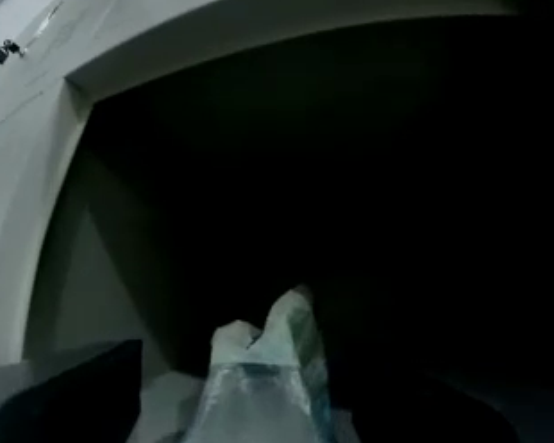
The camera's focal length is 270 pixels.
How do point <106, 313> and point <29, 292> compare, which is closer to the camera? point <29, 292>
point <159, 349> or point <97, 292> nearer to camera point <97, 292>
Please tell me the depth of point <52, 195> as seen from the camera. ~124 millimetres
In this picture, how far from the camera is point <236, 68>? ~131 millimetres
